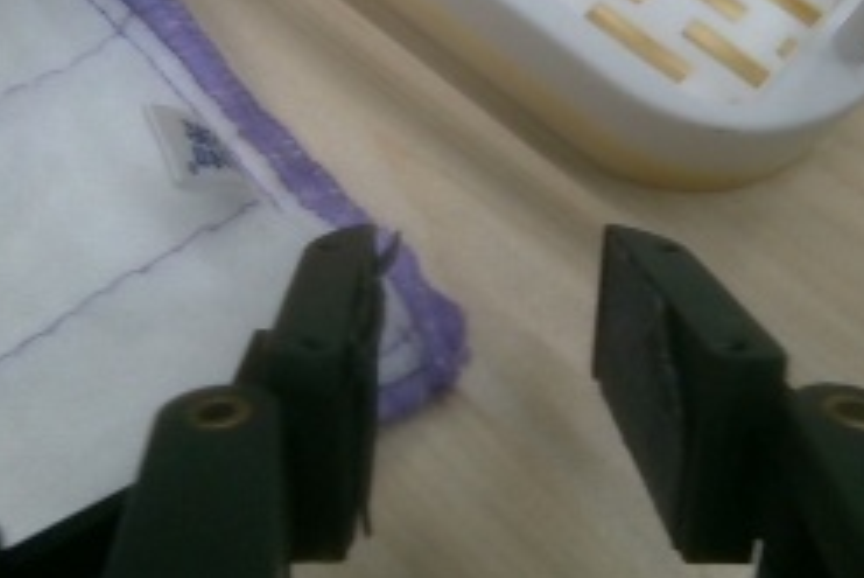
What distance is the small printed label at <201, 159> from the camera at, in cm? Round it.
About 15 cm
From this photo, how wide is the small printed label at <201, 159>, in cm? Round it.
About 1 cm
